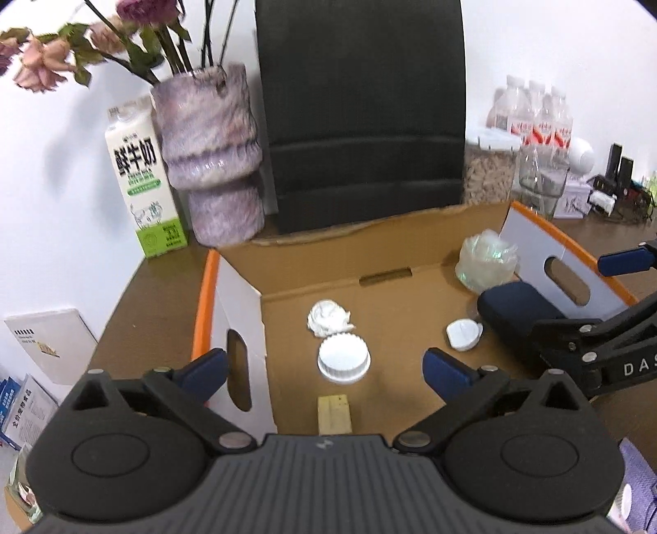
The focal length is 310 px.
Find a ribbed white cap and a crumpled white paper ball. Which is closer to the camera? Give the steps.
Ribbed white cap: pixel (344, 358), depth ≈ 22.6 cm
Crumpled white paper ball: pixel (329, 317), depth ≈ 26.1 cm
Comparison: 22.6 < 26.1
Closer to the camera: ribbed white cap
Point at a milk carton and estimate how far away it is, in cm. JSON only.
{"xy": [144, 177], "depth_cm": 35.4}
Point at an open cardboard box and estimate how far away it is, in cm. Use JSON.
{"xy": [411, 312], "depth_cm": 27.9}
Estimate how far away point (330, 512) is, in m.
0.040
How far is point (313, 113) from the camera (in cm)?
32.8
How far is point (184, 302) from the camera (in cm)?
32.6
